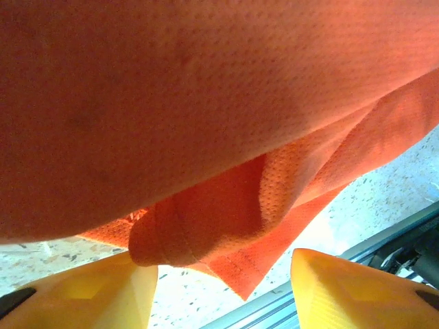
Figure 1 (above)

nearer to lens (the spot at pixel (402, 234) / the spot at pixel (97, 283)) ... The spot at pixel (97, 283)
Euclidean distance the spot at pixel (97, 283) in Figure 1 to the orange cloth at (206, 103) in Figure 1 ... 5.4 centimeters
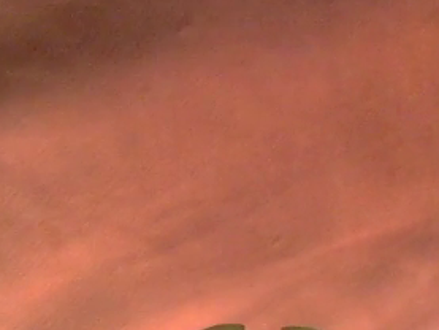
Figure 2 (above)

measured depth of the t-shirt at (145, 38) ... 15.0 centimeters
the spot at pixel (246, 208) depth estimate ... 17.4 centimeters
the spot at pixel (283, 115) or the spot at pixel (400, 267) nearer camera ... The spot at pixel (283, 115)
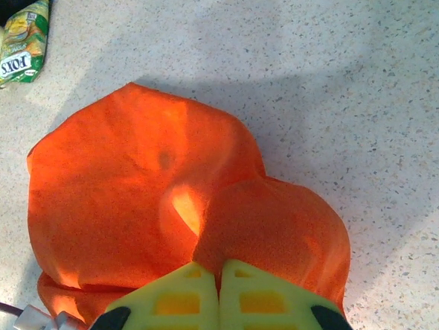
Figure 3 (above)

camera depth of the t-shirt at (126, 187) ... 34.0 centimeters
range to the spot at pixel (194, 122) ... 28.8 centimeters
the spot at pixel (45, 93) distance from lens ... 49.9 centimeters
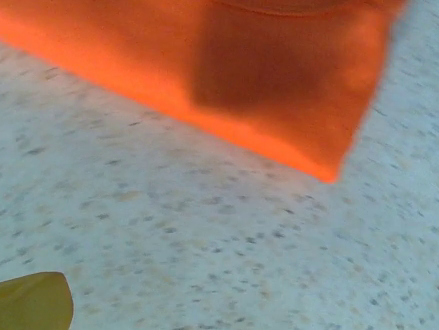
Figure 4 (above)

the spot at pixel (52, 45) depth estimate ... 14.9 centimeters
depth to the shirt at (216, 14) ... 15.5 centimeters
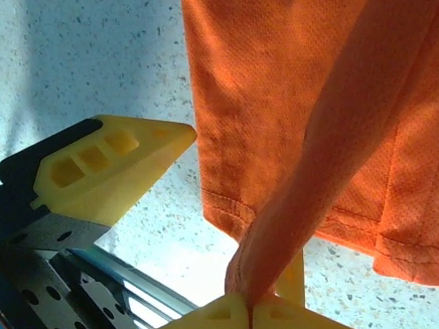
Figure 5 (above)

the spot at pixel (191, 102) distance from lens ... 20.5 centimeters
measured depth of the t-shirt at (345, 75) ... 10.6 centimeters
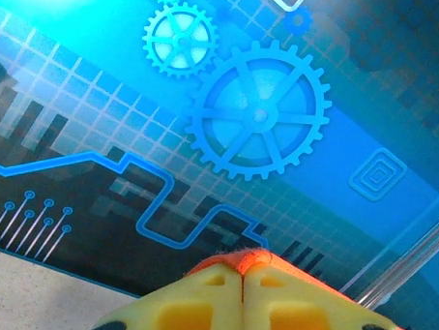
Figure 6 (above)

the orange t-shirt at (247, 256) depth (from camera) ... 8.9 centimeters
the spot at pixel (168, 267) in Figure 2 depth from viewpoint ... 16.7 centimeters
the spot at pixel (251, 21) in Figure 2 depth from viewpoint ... 16.1 centimeters
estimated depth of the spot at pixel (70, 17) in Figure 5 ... 25.0 centimeters
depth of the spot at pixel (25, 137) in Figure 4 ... 16.2 centimeters
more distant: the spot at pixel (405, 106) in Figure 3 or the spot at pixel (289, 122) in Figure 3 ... The spot at pixel (289, 122) in Figure 3
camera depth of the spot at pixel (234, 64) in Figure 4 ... 15.3 centimeters
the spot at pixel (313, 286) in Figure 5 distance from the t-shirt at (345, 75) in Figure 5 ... 12.6 centimeters
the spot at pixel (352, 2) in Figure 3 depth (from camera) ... 28.5 centimeters
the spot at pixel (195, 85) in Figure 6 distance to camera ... 65.8 centimeters
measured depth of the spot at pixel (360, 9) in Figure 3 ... 28.1 centimeters
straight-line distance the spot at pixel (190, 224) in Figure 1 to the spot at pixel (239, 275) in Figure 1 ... 7.5 centimeters
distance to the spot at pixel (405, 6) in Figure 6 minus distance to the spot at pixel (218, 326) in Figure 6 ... 58.2 centimeters
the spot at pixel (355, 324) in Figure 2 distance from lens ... 20.8 centimeters
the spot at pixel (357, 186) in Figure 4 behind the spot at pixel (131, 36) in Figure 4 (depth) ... 3.2 centimeters
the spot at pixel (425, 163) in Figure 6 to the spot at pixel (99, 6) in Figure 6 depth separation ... 27.9 centimeters
